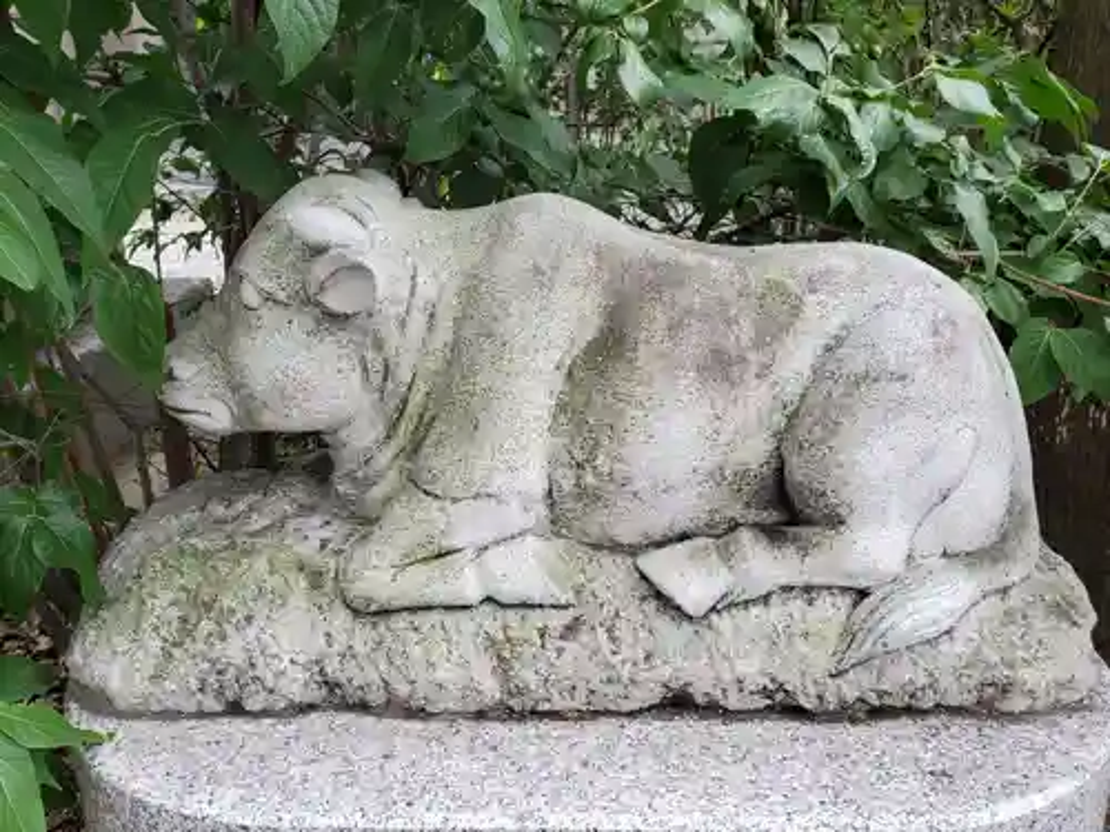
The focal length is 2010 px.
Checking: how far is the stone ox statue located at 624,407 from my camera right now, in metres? 1.826 metres
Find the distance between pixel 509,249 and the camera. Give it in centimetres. 185.4 centimetres
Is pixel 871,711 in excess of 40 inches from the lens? yes
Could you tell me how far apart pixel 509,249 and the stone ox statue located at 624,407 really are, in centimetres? 18.2 centimetres
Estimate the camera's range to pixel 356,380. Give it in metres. 1.854 metres
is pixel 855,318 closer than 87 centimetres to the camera no
